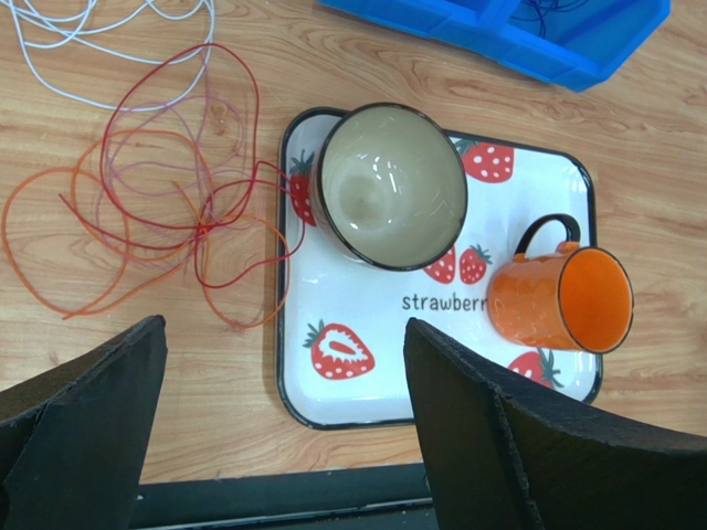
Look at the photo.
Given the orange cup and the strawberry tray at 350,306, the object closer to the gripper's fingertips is the strawberry tray.
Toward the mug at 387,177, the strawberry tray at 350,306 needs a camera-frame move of 32 mm right, 111 mm up and 1 mm forward.
